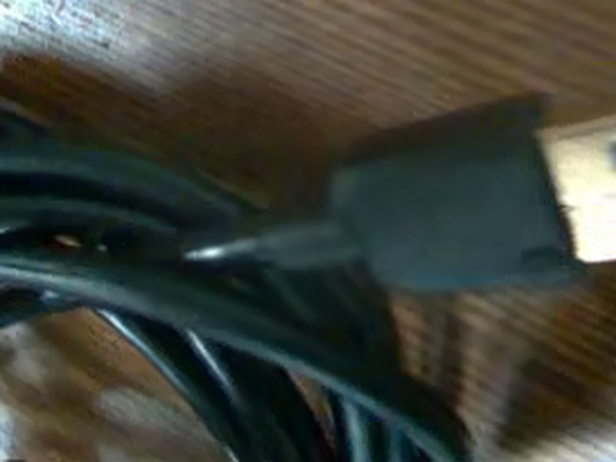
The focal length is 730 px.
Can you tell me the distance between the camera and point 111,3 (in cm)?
9.7

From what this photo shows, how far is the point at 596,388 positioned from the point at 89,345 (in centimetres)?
8.1

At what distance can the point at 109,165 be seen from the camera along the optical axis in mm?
83

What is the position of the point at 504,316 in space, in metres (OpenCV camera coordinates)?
(0.025, 0.011, 0.094)

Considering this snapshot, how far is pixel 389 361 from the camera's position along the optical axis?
82 millimetres

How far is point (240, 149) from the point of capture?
0.324 ft

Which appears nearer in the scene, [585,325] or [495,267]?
[495,267]

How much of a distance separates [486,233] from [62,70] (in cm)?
7.0

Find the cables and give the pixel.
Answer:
(111, 273)

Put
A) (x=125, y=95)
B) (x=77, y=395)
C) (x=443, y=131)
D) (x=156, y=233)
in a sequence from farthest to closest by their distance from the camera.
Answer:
(x=77, y=395), (x=125, y=95), (x=156, y=233), (x=443, y=131)

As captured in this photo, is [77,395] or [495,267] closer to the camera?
[495,267]

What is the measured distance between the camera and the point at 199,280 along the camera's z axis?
0.246ft

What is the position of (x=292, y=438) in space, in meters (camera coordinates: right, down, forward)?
(-0.002, 0.024, 0.086)

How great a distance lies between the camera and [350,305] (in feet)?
0.27

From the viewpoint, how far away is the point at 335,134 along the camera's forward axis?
93 millimetres

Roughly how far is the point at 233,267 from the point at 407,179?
21mm

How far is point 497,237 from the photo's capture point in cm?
6.1

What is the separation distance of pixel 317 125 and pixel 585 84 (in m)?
0.03
